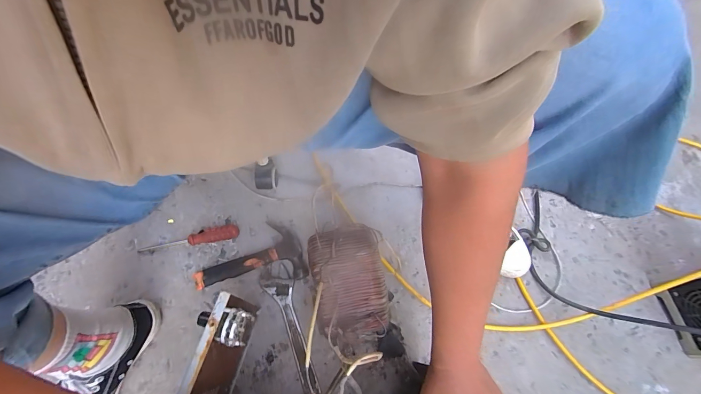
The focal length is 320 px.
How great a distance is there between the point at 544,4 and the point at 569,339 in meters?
0.65

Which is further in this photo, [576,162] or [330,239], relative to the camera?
[330,239]

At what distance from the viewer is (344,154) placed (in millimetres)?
731

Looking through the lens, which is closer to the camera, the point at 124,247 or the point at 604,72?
the point at 604,72

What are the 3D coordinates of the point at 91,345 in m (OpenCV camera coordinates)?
(-0.351, 0.201, 0.434)

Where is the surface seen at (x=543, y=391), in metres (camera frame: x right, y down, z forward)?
(0.334, 0.337, 0.554)

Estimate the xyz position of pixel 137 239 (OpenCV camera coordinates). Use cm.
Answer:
(-42.1, 8.4, 63.5)

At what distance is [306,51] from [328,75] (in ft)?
0.06

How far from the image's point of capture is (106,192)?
0.32 meters

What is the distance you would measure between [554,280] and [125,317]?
77.0 centimetres

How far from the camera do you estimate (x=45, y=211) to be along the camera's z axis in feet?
0.92

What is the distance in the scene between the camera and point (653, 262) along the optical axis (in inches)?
26.23

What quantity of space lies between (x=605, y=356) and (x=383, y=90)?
0.67m

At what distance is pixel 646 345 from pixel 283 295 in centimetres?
67.9

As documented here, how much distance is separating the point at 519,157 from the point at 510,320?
49.1cm

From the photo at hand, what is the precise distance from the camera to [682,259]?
0.66 metres

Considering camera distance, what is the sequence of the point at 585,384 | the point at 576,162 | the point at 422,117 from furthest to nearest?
the point at 585,384, the point at 576,162, the point at 422,117

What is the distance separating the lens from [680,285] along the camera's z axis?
0.59 m

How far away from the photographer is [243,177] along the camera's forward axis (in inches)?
27.20

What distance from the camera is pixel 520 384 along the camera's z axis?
1.841 ft

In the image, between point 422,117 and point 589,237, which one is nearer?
point 422,117

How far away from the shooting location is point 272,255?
0.62m

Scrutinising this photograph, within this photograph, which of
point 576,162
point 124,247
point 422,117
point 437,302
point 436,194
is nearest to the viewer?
point 422,117
